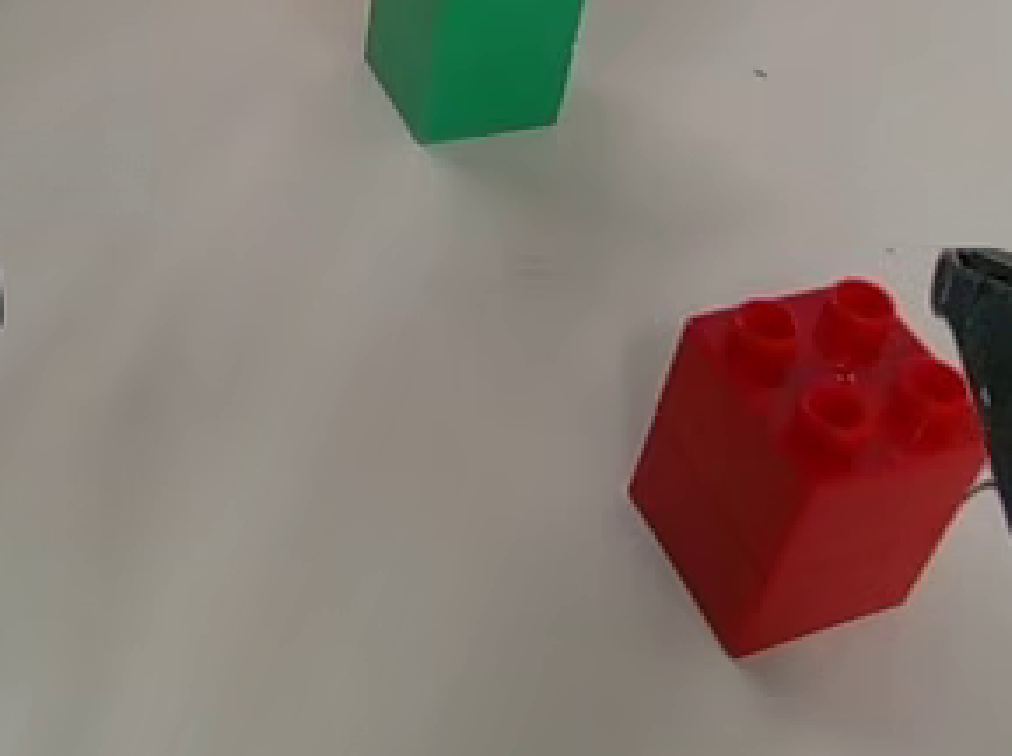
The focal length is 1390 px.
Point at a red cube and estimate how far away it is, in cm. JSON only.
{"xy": [817, 446], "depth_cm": 17.0}
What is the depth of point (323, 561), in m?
0.198
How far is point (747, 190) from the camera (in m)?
0.275
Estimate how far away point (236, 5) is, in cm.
31.0
